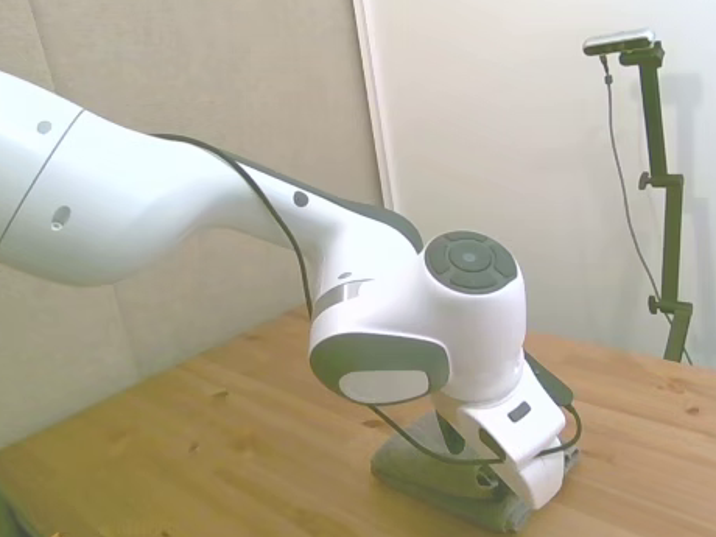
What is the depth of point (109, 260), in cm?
37.7
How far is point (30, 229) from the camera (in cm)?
35.0
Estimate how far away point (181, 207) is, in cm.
40.7
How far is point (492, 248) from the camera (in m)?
0.466
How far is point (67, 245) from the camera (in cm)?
36.0
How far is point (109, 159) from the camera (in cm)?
37.1
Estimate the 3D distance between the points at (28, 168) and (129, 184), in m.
0.053
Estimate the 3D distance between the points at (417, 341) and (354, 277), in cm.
7.8
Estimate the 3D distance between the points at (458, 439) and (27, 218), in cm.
50.5
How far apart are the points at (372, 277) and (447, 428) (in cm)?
26.5
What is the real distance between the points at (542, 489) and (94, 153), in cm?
43.6
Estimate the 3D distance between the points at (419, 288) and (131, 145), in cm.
21.6
